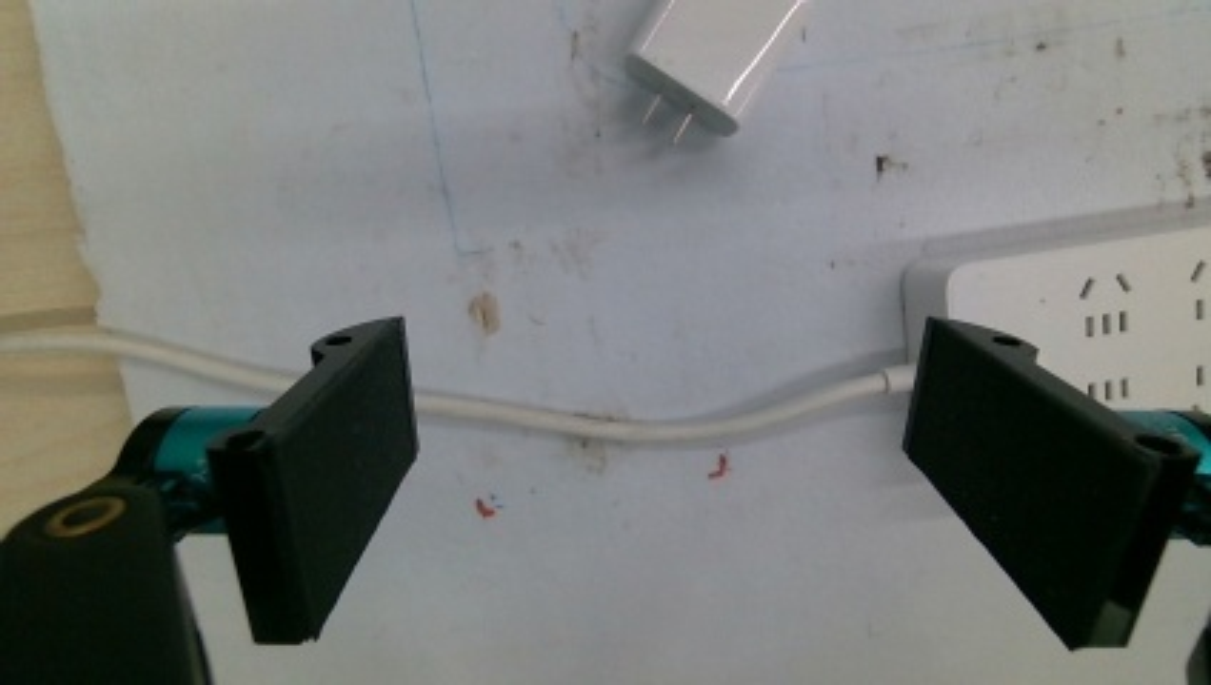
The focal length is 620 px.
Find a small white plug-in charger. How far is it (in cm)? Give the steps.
Position in the image: (709, 47)
Opposite edges: (626, 71), (772, 71)
Size in pixels = 772 - 626 = 146 px
Real size ≈ 5.1 cm
Depth = focal length * real size / size in pixels = 620 * 5.1 / 146 = 21.7 cm
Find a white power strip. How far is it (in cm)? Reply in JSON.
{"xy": [1103, 301], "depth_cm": 22.4}
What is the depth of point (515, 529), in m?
0.253
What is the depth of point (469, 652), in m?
0.259
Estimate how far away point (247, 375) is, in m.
0.238
